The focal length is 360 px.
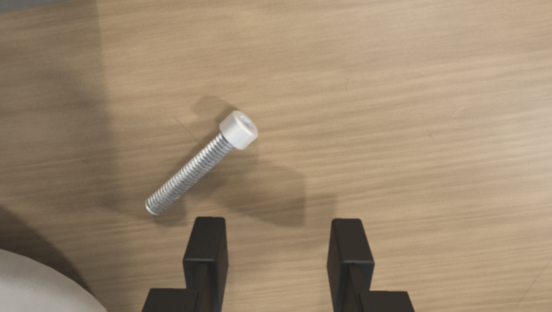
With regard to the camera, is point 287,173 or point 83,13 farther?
point 287,173

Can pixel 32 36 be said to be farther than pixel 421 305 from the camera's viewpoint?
No

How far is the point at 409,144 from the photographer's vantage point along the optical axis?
0.139 meters

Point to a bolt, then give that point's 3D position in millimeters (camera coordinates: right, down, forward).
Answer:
(204, 160), at (-26, 2, 131)

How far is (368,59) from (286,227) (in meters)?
0.077

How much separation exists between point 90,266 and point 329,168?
118 mm

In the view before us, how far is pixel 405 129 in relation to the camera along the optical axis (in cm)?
13.6

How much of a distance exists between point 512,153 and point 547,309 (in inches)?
3.86

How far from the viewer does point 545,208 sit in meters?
0.153

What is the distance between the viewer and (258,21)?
118 millimetres

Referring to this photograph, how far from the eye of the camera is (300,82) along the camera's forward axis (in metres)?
0.128

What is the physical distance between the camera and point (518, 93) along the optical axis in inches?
5.12

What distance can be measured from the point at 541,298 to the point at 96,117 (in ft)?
0.717

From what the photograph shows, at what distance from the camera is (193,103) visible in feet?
0.429

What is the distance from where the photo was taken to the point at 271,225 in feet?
0.512

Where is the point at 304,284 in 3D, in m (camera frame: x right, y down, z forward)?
(0.014, 0.061, 0.172)

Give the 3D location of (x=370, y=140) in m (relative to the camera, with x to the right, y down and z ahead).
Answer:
(0.036, -0.006, 0.138)
